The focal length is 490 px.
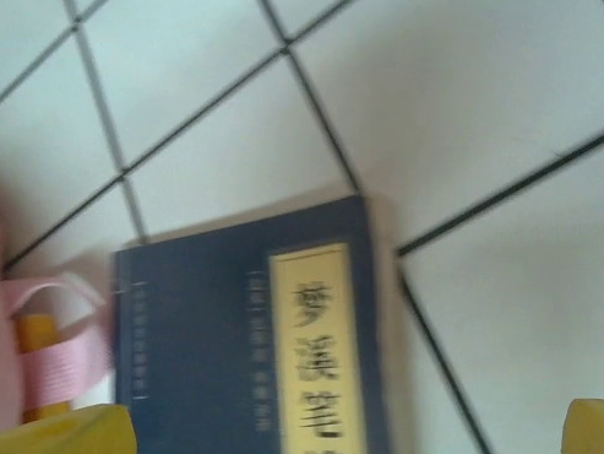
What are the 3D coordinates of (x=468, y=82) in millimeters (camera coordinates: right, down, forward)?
(57, -49, 164)

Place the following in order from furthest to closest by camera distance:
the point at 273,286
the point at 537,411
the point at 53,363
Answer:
the point at 53,363 → the point at 273,286 → the point at 537,411

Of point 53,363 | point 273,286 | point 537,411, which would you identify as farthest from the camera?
point 53,363

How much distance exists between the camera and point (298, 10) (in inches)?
8.04

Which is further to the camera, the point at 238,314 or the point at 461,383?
the point at 238,314

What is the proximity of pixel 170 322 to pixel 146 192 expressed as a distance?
65 millimetres

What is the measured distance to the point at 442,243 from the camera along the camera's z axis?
15.9 cm

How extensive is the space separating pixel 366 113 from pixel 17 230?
20.4 cm

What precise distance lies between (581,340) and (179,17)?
21.8cm

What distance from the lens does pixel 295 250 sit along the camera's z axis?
172mm

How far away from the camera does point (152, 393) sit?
197 mm

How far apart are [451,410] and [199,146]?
0.488ft

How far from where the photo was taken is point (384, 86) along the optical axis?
0.588 feet

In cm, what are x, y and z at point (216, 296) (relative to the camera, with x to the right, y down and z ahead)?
(-3.3, 2.7, 18.9)

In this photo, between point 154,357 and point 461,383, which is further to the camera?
point 154,357

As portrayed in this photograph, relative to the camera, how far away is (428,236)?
16.1 cm

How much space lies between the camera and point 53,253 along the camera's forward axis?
25.4 centimetres

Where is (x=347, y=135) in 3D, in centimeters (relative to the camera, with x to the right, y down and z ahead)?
(1.7, -3.4, 18.3)

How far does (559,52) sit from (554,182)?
0.140ft

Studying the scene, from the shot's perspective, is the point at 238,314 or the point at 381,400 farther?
the point at 238,314

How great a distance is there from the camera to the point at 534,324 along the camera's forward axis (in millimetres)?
141

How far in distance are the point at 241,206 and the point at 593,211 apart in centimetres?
12.8

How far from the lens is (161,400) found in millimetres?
194
